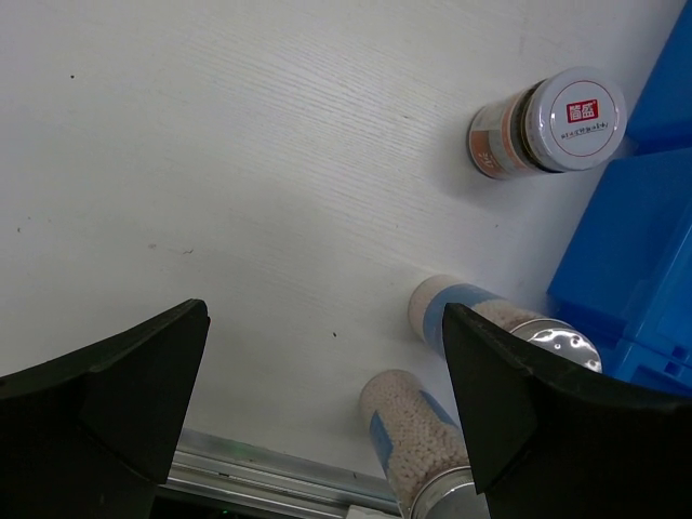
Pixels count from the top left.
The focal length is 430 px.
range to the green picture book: not visible
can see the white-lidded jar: yes
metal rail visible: yes
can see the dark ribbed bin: no
